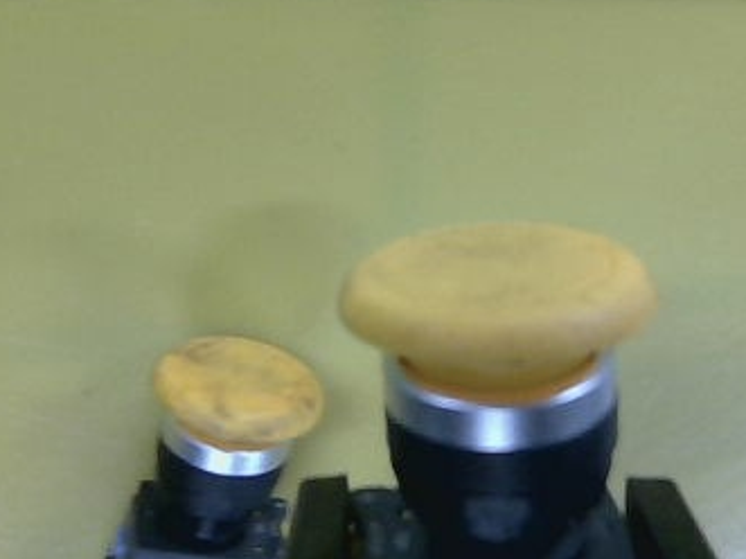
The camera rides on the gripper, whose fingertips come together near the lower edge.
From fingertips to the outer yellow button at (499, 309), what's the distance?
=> 0.047m
